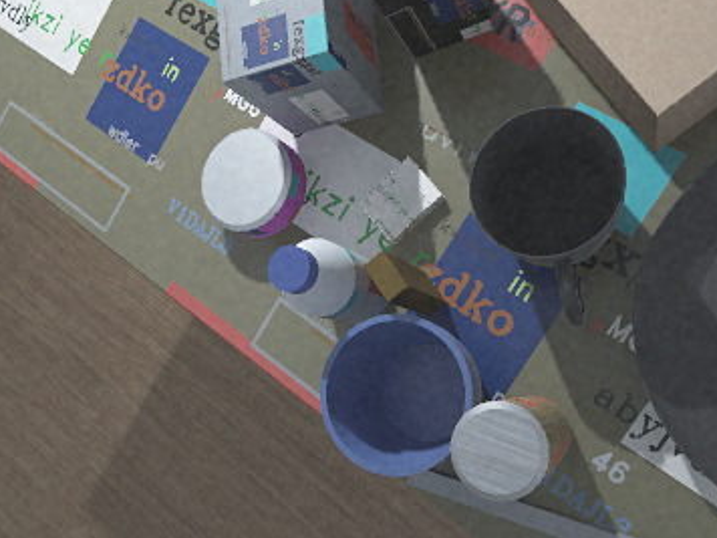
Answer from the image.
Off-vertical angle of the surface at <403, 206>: 90 degrees
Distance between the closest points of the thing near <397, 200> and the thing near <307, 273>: 2 cm
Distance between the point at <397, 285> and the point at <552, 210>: 14 cm
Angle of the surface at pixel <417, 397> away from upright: 90 degrees
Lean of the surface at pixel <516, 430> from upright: 89 degrees
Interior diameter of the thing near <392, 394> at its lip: 10 cm
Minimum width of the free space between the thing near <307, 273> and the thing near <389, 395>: 2 cm
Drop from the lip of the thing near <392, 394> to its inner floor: 8 cm
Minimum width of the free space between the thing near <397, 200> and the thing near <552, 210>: 5 cm
